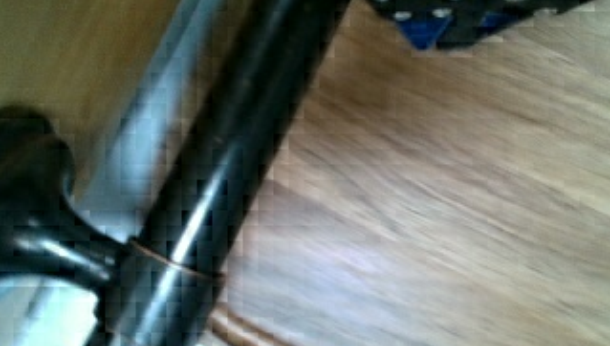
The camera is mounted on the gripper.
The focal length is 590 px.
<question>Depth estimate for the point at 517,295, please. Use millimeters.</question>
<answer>Approx. 203 millimeters.</answer>
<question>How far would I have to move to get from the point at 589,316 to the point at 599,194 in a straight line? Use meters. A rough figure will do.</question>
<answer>Approx. 0.04 meters.</answer>
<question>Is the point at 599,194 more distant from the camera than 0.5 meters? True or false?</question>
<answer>False.</answer>
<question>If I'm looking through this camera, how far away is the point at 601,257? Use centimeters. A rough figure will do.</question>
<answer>Approx. 20 centimeters.</answer>
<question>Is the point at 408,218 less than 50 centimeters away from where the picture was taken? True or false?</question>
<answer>True.</answer>
